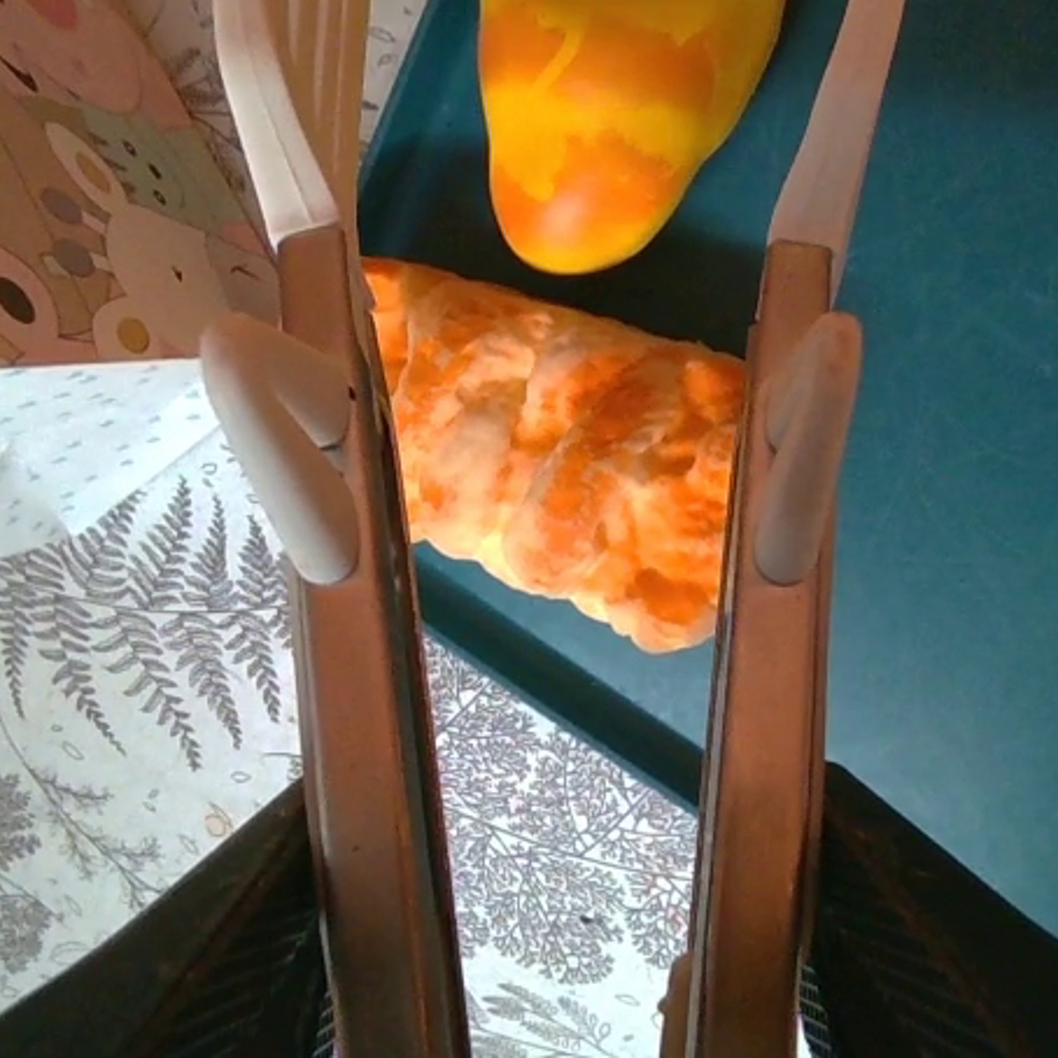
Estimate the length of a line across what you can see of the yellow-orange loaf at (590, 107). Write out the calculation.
True span ≈ 5.1 cm
Opposite edges: (483, 107), (744, 107)
Span in the image = 744 − 483 = 261 px
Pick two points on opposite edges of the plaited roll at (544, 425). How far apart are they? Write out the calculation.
True span ≈ 5.6 cm
Opposite edges: (499, 579), (578, 310)
Span in the image = √((578 − 499)² + (579 − 310)²) = 280 px
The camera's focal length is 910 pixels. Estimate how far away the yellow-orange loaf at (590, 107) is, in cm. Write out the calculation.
Depth = focal length × true span / span in the image = 910 × 5.1 / 261 = 17.8 cm
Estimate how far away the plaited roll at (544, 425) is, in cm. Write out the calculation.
Depth = focal length × true span / span in the image = 910 × 5.6 / 280 = 18.2 cm
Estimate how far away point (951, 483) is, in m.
0.190
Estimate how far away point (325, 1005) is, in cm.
8.2
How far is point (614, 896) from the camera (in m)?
0.242
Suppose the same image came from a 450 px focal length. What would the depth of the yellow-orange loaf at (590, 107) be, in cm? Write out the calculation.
Depth = focal length × true span / span in the image = 450 × 5.1 / 261 = 8.8 cm
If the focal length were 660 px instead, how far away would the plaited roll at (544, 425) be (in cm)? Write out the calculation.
Depth = focal length × true span / span in the image = 660 × 5.6 / 280 = 13.2 cm
